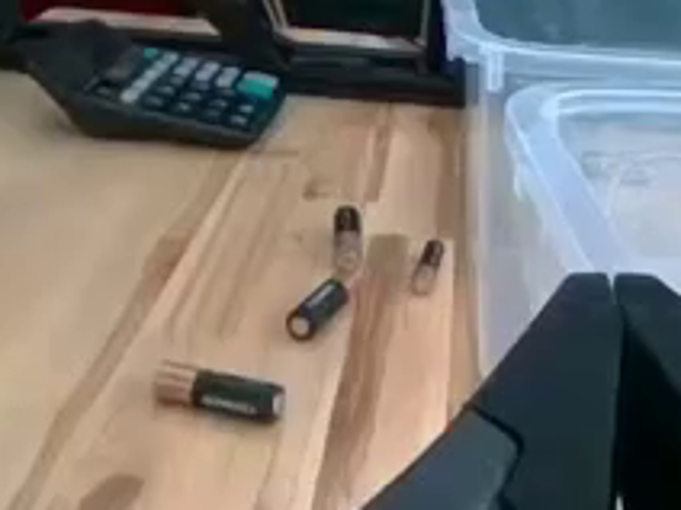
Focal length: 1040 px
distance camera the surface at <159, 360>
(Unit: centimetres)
44.9 centimetres.
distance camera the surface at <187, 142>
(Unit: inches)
26.3 inches.
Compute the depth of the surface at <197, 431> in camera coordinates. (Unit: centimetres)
40.6 centimetres.
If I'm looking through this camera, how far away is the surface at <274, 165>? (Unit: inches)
25.4 inches.
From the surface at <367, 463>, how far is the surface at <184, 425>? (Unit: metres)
0.071 metres.
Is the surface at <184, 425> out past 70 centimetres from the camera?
Nope.
